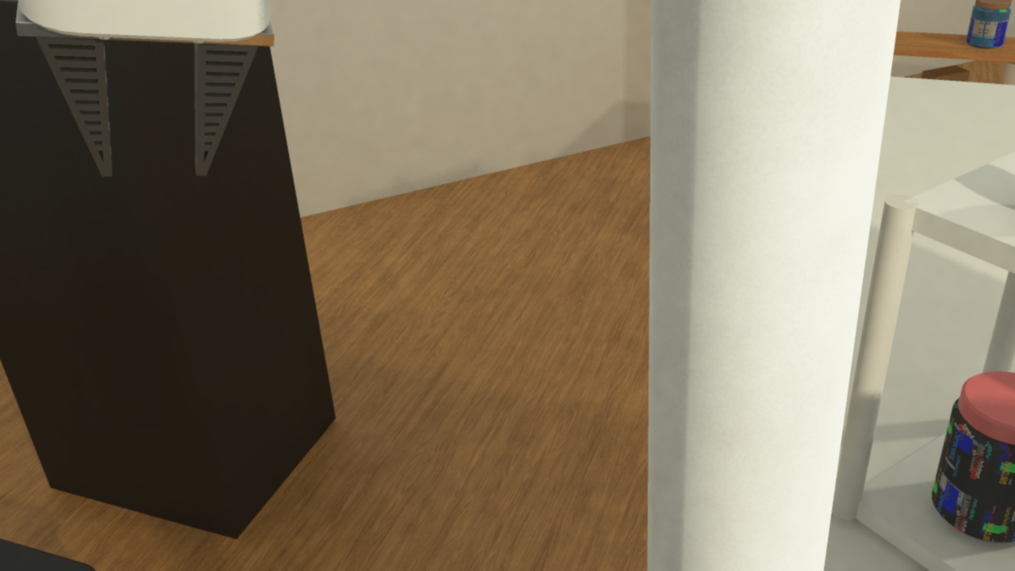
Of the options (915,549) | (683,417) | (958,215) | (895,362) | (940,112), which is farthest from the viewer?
(940,112)

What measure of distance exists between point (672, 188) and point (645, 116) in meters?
3.55

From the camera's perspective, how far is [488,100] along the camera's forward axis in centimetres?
334.4

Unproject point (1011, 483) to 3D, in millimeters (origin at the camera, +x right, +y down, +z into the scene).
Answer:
(342, 134, 649)

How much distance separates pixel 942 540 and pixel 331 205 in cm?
278.2

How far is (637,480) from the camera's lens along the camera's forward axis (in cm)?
207.2

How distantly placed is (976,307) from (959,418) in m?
0.36

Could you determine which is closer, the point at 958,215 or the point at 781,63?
the point at 781,63

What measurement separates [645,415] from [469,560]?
0.59m

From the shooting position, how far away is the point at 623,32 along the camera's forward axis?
3450 mm

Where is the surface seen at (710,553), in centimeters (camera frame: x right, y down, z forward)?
(5.1, 6.7, 23.8)

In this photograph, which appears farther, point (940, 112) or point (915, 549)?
point (940, 112)

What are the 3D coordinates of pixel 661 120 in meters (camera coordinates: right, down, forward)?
(0.032, -0.034, 0.197)

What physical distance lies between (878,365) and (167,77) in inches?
50.94

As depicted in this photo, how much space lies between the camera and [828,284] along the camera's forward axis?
0.20 metres

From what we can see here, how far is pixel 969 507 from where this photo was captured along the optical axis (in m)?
0.67

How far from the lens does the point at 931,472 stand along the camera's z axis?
749mm

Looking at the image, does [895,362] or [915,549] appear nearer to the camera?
[915,549]

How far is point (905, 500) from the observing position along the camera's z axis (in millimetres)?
724

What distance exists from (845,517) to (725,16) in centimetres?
63.9

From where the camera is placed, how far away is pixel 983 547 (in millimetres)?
681

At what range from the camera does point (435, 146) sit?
3.34 metres

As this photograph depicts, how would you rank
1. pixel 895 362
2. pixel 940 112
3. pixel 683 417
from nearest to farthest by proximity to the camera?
pixel 683 417
pixel 895 362
pixel 940 112
